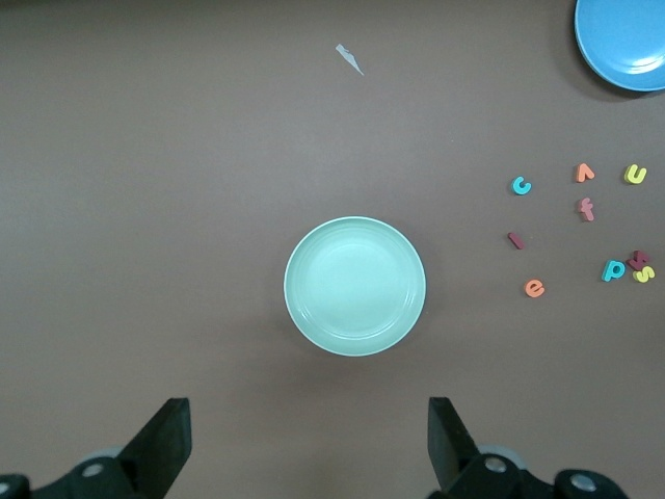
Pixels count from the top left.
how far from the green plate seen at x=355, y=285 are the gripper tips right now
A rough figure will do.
Approximately 42 centimetres.
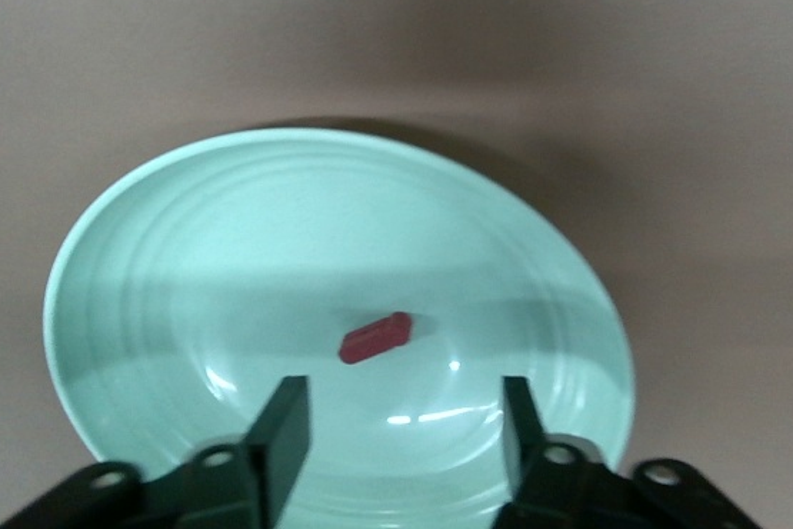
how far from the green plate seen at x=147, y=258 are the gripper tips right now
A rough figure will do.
Approximately 10 centimetres.
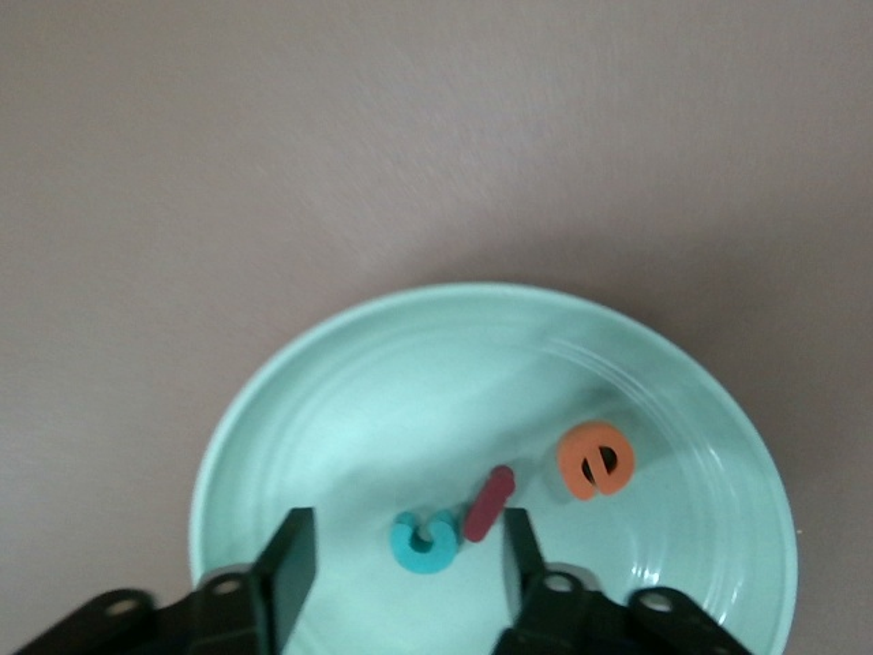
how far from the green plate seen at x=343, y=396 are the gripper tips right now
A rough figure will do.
Approximately 5 centimetres.
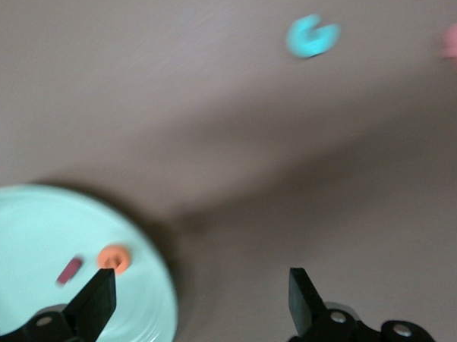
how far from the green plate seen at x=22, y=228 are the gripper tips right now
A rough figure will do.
Approximately 17 centimetres.
